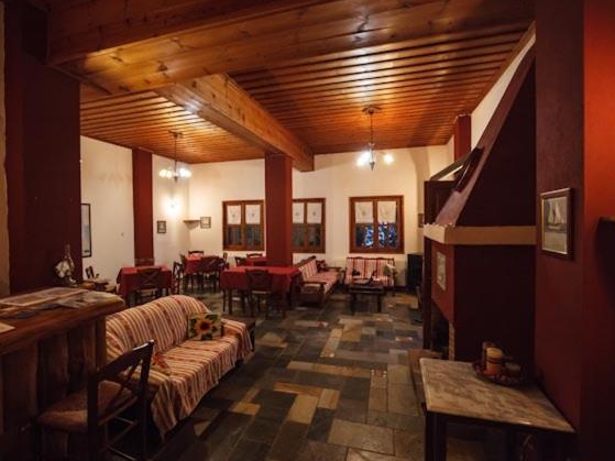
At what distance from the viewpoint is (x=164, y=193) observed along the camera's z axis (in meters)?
8.04

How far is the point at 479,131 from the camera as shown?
15.2 feet

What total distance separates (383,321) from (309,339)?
1.46 meters

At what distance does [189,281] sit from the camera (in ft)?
26.5

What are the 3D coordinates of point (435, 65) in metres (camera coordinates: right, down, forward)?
(1.38, -1.80, 3.50)

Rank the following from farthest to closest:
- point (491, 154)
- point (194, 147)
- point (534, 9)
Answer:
point (194, 147), point (491, 154), point (534, 9)

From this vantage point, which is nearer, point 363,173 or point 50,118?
point 50,118

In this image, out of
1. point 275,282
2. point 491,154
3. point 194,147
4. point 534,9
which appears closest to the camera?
point 534,9

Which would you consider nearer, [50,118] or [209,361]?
[50,118]

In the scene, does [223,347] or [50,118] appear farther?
[223,347]

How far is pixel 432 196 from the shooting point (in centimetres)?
356

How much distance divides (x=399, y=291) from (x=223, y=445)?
5916 millimetres

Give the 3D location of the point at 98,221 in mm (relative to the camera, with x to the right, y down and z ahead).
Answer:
(-4276, -178, 6160)

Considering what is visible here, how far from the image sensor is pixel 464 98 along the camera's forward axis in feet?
14.6

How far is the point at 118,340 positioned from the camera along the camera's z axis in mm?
2462

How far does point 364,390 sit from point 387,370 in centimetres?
52

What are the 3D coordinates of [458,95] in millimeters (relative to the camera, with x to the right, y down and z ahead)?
(2010, -1818, 4327)

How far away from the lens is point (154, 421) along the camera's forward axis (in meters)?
2.23

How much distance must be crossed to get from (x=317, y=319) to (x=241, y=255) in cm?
408

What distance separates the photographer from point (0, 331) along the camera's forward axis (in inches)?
52.9

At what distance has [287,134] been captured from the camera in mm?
5981

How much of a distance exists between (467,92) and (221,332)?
169 inches

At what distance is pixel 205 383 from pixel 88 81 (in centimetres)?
269
